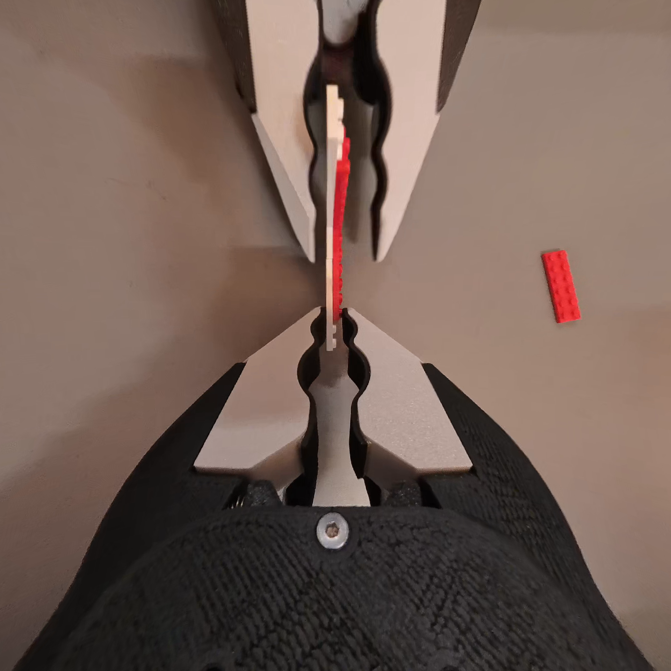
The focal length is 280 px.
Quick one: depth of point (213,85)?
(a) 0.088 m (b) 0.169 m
(b)
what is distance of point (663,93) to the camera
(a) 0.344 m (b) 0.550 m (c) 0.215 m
(c)
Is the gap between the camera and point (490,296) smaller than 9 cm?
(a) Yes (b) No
(b)
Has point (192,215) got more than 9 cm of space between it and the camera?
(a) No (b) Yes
(b)
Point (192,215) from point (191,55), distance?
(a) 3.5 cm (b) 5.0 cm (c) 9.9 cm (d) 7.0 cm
(c)
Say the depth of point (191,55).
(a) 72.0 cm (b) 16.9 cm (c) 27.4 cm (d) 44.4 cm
(b)
